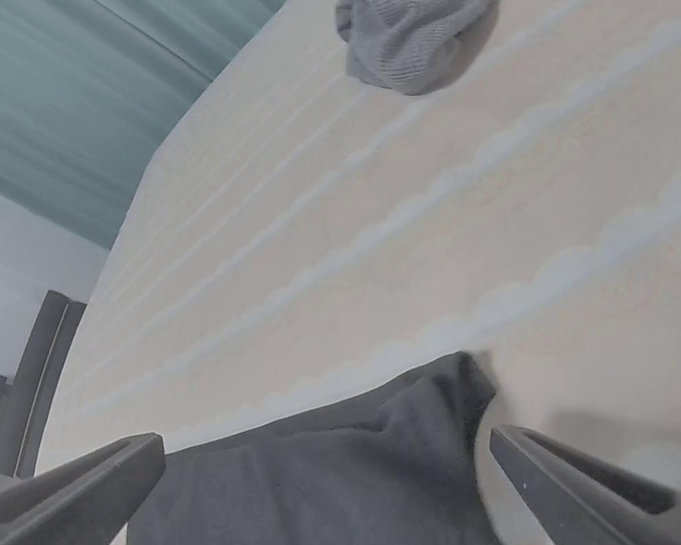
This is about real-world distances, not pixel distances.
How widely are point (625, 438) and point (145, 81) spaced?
5.971 feet

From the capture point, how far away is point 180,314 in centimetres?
36.1

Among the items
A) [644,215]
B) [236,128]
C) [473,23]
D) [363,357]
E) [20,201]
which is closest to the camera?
[644,215]

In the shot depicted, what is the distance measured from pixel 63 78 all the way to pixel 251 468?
1.92m

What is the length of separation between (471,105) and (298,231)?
0.15m

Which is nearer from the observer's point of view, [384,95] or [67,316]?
[384,95]

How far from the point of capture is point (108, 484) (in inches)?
2.44

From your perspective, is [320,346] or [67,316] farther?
[67,316]

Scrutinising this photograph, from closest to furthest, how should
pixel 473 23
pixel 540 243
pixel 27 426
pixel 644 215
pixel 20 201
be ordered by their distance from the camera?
pixel 644 215, pixel 540 243, pixel 473 23, pixel 27 426, pixel 20 201

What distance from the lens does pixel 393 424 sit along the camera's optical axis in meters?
0.14

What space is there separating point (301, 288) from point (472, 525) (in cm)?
16.7

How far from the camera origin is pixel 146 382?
358 mm

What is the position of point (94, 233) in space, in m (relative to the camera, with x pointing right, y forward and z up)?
(-1.703, 2.144, 0.259)

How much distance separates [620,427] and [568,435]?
1.7cm

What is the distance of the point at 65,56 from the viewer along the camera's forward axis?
116.2 centimetres

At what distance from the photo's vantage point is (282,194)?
315 mm

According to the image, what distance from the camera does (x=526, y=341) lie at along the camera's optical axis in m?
0.13

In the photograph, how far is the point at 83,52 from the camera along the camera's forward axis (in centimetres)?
117.2

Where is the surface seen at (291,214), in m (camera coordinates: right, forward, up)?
(-0.040, 0.288, 0.047)

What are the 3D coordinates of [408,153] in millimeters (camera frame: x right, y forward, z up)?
(44, 219, 75)

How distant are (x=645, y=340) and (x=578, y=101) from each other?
118mm

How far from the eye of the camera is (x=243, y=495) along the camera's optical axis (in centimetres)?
17.0
